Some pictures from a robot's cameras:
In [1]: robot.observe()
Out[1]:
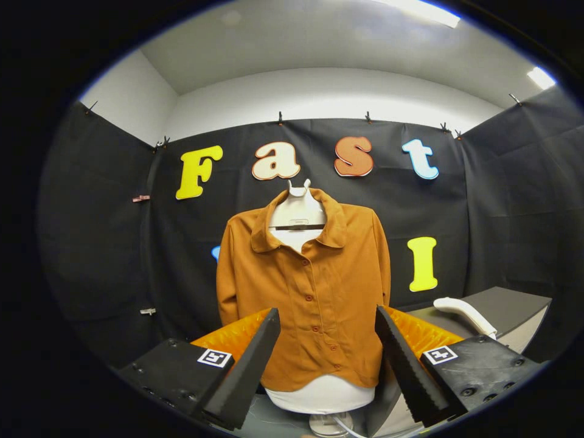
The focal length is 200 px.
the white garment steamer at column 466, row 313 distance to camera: 30.2cm.
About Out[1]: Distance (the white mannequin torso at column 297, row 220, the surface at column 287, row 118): 87.2cm.
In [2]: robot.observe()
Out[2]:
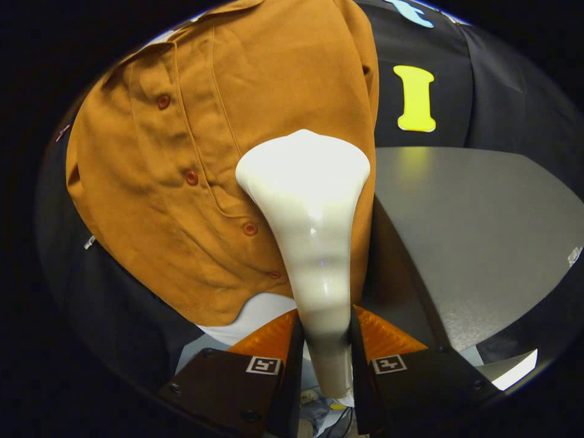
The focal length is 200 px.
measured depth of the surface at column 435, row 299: 8.8cm.
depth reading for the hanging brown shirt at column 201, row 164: 16.5cm.
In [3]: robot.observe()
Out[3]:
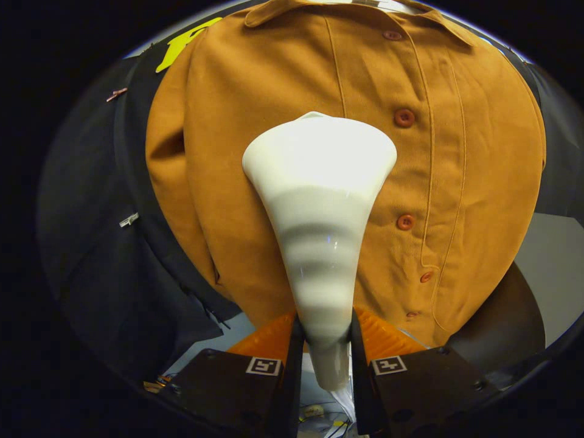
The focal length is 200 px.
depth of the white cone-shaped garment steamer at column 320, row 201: 11.4cm.
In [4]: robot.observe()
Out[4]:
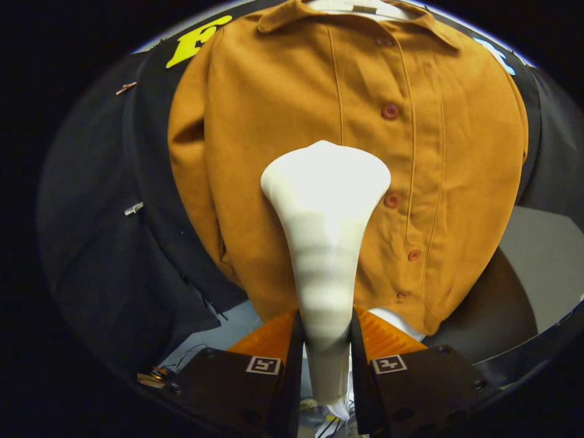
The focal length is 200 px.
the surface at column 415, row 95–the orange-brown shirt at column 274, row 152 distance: 14.3cm.
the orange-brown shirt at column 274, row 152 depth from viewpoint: 17.2cm.
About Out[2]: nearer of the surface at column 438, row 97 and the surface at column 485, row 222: The surface at column 485, row 222.
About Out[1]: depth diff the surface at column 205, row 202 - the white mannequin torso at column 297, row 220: 44.1cm.
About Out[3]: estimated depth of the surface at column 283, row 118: 12.5cm.
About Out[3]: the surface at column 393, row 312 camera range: 19.8cm.
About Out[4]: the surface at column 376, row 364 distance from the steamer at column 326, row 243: 8.3cm.
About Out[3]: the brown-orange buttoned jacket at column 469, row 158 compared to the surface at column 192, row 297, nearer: The brown-orange buttoned jacket at column 469, row 158.
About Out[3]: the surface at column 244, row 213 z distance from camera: 16.1cm.
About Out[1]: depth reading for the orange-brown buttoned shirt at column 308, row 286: 43.8cm.
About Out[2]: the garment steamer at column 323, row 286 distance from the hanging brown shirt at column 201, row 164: 15.5cm.
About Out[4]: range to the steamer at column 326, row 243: 11.8cm.
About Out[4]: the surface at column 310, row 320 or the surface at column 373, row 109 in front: The surface at column 310, row 320.
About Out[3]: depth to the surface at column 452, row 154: 11.0cm.
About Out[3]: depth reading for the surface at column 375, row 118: 11.5cm.
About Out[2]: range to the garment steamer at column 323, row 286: 11.2cm.
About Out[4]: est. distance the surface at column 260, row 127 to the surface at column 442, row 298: 33.0cm.
